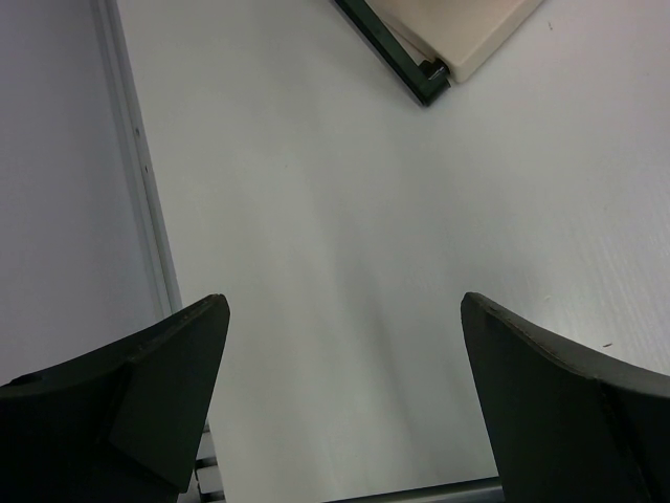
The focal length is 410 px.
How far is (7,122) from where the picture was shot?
353 millimetres

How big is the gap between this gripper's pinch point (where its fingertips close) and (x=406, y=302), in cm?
15.6

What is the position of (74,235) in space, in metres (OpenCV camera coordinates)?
(-0.247, -0.016, 0.376)

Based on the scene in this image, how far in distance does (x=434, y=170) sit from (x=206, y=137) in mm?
214

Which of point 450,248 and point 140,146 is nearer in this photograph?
point 450,248

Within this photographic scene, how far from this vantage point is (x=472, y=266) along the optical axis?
282mm

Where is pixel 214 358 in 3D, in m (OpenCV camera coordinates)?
(-0.042, 0.035, 0.135)

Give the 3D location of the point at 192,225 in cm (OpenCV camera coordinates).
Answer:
(-13.7, -2.4, 37.6)

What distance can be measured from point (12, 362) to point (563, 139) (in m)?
0.42

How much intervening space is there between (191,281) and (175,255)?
0.03m

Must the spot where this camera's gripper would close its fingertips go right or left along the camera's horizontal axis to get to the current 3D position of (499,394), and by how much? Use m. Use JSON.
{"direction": "right", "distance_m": 0.043}

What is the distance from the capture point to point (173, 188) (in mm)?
388

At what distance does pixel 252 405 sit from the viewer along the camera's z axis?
0.34 m

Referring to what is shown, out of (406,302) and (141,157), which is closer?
(406,302)

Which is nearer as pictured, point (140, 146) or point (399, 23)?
point (399, 23)

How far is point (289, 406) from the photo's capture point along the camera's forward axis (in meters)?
0.33

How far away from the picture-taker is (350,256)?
31.6 cm

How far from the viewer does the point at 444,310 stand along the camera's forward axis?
28.7 cm

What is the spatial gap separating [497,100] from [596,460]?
0.863ft

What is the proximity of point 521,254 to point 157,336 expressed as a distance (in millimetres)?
238

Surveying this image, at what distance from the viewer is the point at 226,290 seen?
0.36 metres

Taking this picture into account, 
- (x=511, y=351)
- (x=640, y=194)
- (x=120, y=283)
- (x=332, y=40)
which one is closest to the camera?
(x=511, y=351)

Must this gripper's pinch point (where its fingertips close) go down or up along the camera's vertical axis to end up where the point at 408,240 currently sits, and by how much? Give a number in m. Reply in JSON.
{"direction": "up", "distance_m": 0.028}

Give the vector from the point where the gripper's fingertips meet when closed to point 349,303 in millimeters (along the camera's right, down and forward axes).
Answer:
(6, 20, 164)

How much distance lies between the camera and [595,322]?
9.91 inches

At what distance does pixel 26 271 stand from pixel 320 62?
0.29 metres

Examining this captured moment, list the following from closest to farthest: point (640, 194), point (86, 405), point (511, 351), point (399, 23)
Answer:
1. point (86, 405)
2. point (511, 351)
3. point (640, 194)
4. point (399, 23)
